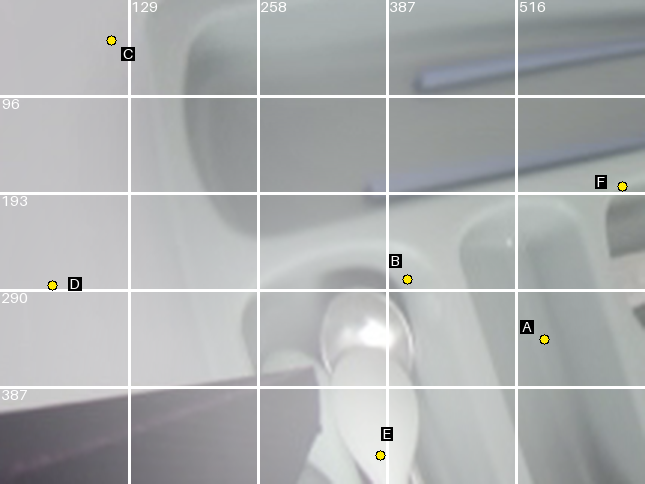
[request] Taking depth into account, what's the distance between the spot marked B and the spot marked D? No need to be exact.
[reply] 113 millimetres
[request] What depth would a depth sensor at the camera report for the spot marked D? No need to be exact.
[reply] 207 millimetres
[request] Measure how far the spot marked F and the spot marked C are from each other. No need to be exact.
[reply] 184 millimetres
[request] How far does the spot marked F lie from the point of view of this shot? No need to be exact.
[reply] 203 millimetres
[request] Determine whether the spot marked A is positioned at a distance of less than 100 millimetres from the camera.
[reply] no
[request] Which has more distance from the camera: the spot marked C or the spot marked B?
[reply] the spot marked C
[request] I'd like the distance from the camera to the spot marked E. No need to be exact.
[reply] 203 millimetres
